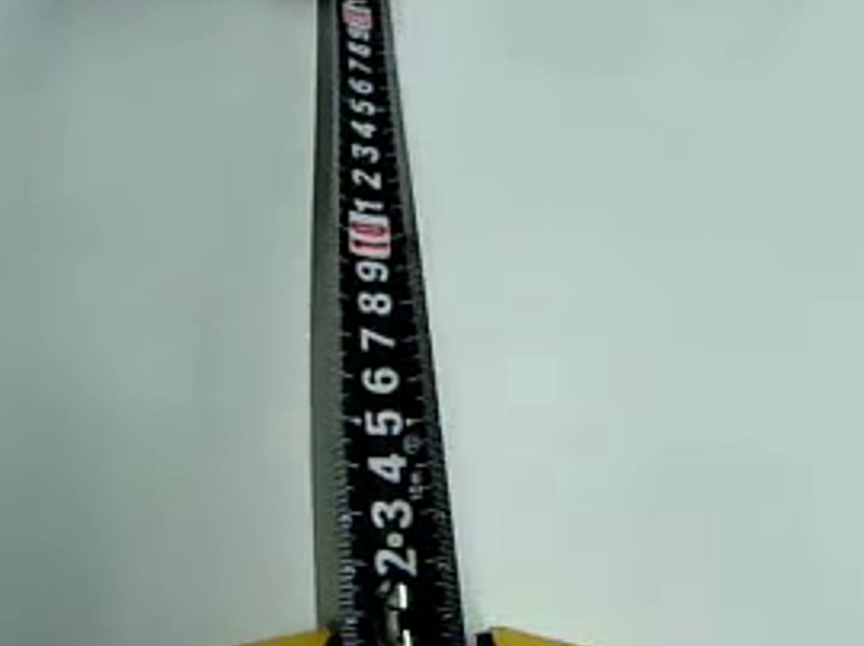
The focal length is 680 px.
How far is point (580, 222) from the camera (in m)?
0.20
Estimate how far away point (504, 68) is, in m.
0.23
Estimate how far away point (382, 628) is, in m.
0.12
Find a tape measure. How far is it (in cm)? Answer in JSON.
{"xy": [398, 618], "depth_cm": 11.9}
